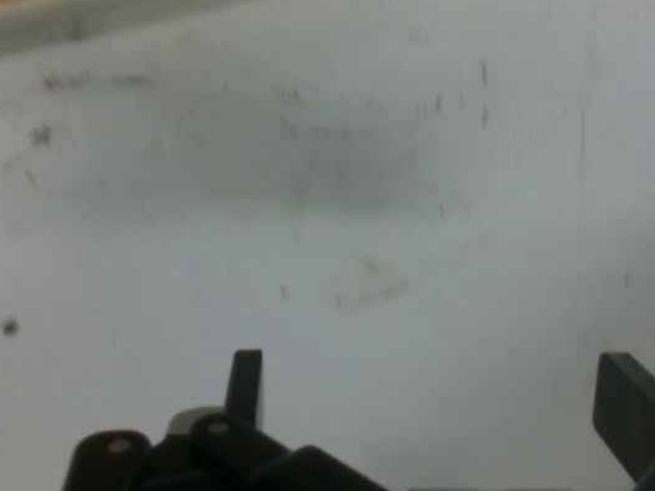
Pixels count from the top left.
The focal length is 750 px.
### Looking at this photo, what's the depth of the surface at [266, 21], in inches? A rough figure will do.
I'd estimate 11 inches.

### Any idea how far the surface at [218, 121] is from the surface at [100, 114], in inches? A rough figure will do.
Somewhere around 2 inches.

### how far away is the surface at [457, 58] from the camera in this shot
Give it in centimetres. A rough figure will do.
Maybe 28 centimetres.

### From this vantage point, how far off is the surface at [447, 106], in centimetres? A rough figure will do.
It's roughly 28 centimetres from the lens.

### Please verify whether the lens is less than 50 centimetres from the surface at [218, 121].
yes

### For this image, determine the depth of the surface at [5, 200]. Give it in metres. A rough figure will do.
The depth is 0.30 metres.

